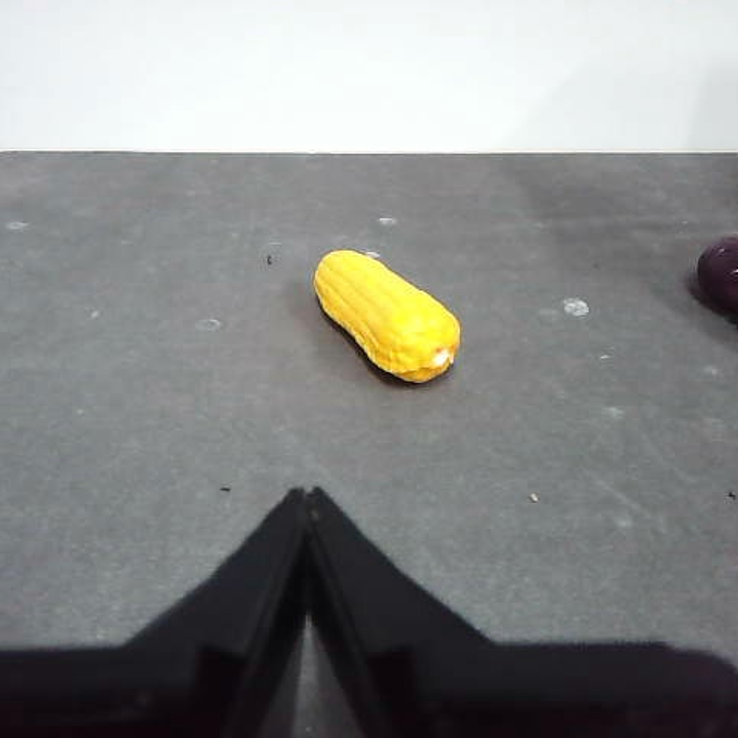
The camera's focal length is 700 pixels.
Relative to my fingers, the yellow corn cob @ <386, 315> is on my right.
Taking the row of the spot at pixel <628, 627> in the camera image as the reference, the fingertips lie above it.
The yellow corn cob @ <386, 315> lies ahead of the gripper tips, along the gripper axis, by 0.251 metres.
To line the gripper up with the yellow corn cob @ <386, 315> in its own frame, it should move 0.042 metres right and 0.032 metres down.
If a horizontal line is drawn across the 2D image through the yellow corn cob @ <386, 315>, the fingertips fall below it.
